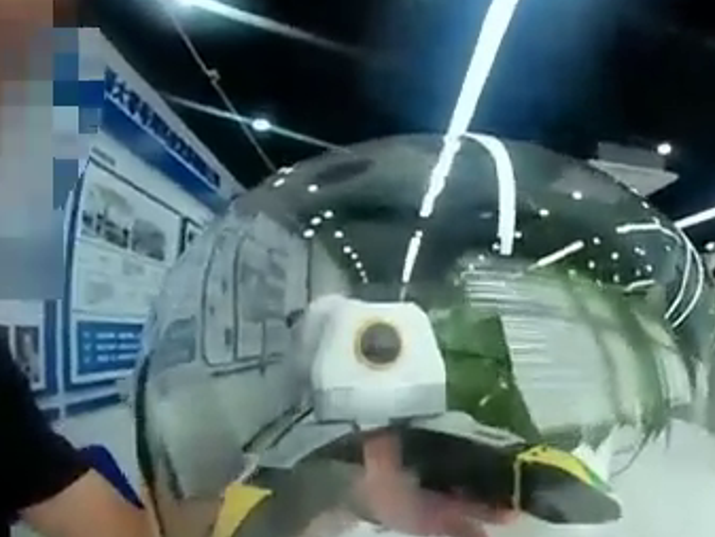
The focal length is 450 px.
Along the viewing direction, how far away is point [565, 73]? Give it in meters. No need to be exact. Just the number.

2.64

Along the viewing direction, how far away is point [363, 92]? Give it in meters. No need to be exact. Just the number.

3.20

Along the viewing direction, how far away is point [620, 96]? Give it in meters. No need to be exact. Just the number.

2.67

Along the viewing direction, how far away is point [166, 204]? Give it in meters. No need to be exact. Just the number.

2.85

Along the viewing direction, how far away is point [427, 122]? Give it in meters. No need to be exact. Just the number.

3.45

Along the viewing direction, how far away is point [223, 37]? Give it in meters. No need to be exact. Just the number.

2.64

